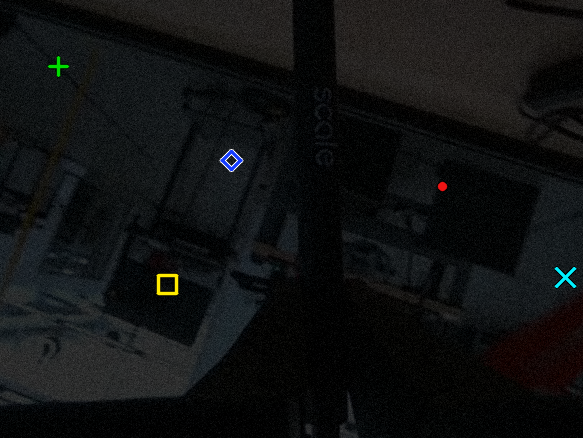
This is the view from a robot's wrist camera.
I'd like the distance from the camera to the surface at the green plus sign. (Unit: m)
Roughly 3.38m.

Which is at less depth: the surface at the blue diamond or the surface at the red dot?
The surface at the red dot is closest.

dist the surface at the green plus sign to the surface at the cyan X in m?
It's about 3.99m.

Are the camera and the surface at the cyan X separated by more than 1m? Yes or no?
yes

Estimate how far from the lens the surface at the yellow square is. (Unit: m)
2.80m from the camera.

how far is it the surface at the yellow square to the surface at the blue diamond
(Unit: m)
Best guess: 0.94m.

